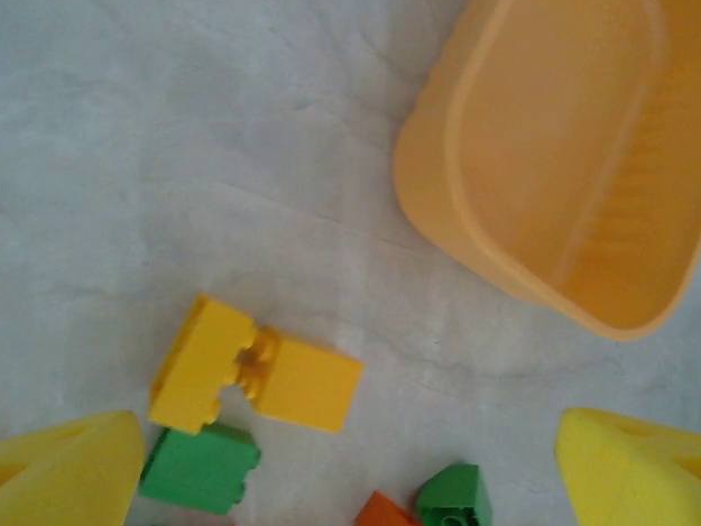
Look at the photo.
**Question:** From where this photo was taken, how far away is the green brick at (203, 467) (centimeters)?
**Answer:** 17.9

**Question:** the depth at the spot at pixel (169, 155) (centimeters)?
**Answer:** 18.2

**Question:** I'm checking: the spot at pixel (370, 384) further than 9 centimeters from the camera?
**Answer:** Yep.

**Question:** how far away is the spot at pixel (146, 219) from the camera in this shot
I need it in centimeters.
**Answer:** 17.9

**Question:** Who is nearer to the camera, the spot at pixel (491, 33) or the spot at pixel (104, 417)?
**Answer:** spot at pixel (104, 417)

